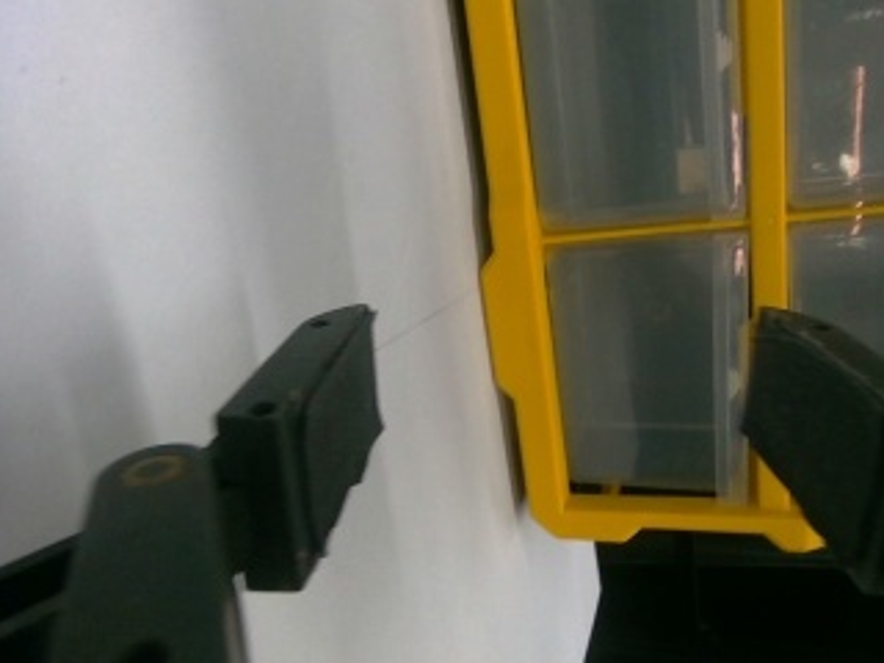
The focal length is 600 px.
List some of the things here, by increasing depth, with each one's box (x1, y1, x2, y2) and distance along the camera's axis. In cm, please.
- clear plastic bin: [517, 0, 743, 227]; 23.0 cm
- clear plastic bin: [547, 232, 749, 500]; 25.1 cm

